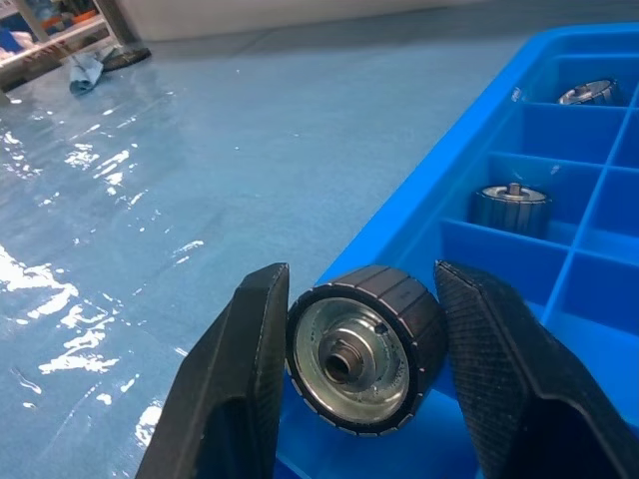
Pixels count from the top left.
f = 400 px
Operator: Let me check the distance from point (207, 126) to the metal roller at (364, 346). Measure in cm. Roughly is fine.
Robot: 39 cm
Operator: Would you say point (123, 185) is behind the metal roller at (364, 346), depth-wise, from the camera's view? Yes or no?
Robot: yes
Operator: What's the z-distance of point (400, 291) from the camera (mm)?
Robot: 94 mm
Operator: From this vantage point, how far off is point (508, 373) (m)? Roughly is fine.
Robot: 0.06 m
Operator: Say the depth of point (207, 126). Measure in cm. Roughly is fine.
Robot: 42 cm
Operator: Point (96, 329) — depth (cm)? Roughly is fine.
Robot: 23 cm
